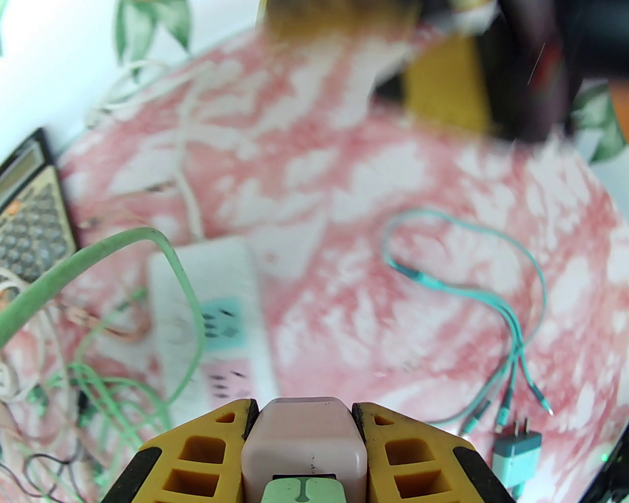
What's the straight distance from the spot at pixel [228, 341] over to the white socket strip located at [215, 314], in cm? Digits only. 2.1
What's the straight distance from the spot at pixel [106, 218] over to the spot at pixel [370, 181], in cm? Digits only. 24.7
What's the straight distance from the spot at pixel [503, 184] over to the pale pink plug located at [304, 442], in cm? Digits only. 31.4
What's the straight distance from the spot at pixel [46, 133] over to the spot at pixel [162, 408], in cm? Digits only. 34.9
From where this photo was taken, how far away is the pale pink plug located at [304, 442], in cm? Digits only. 5.7
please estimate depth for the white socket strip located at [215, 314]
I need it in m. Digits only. 0.215
